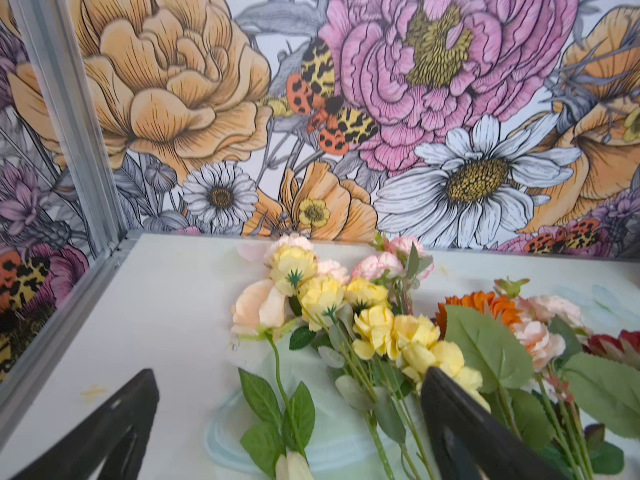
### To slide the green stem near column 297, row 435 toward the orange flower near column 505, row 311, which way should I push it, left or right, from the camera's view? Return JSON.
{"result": "right"}

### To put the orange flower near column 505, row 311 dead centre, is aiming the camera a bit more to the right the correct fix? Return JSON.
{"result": "yes"}

